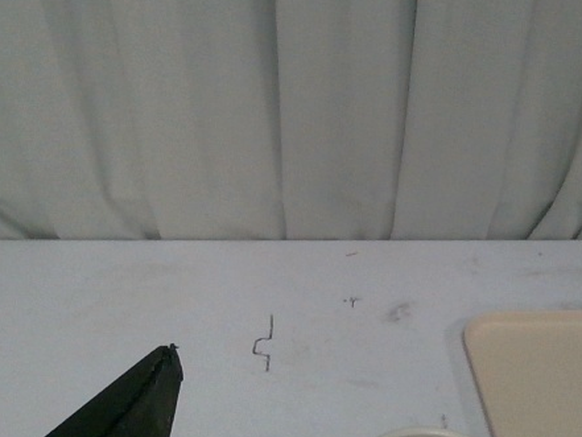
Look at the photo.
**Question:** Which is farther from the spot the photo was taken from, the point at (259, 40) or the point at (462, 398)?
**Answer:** point at (259, 40)

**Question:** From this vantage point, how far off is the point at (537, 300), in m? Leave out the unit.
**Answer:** 0.505

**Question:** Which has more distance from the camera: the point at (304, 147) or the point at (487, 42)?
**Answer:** point at (304, 147)

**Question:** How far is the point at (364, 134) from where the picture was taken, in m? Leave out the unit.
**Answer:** 0.516

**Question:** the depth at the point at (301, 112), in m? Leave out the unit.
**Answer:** 0.505

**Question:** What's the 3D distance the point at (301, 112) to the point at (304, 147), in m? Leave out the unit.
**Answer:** 0.038

